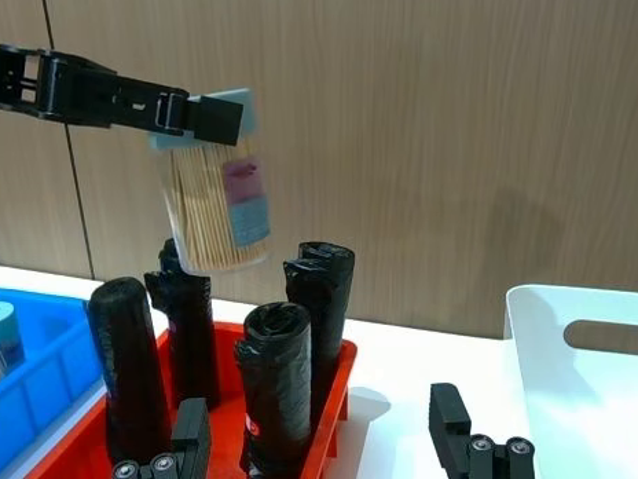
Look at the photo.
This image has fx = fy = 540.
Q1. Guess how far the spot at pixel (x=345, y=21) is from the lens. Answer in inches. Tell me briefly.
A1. Seen from the camera, the spot at pixel (x=345, y=21) lies at a depth of 21.2 in.

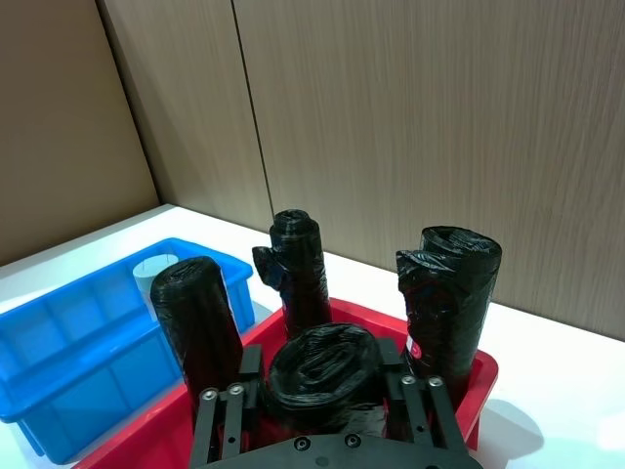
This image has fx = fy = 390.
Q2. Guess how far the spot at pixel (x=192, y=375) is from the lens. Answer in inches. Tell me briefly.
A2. Seen from the camera, the spot at pixel (x=192, y=375) lies at a depth of 9.3 in.

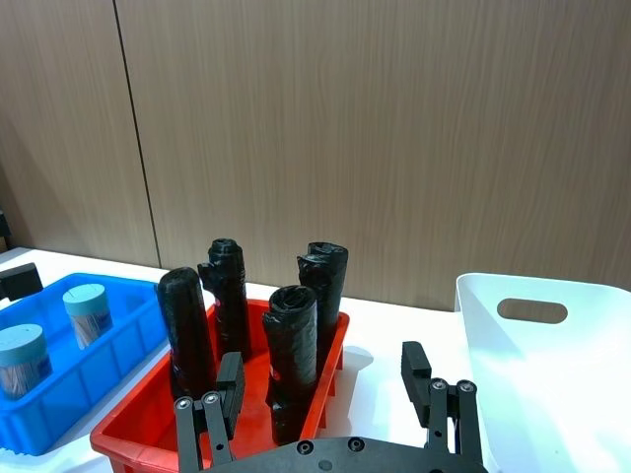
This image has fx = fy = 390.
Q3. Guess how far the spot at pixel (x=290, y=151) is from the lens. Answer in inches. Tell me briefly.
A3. Seen from the camera, the spot at pixel (x=290, y=151) lies at a depth of 23.6 in.

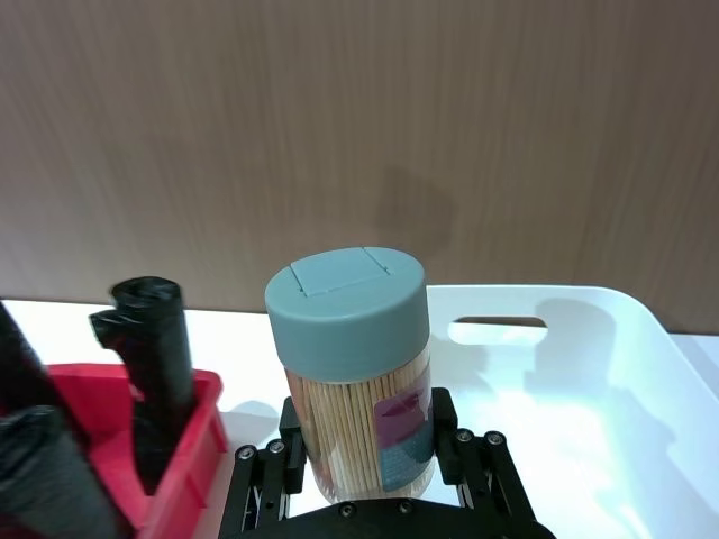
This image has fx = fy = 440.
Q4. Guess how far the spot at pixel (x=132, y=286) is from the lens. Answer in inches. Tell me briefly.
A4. Seen from the camera, the spot at pixel (x=132, y=286) lies at a depth of 11.3 in.

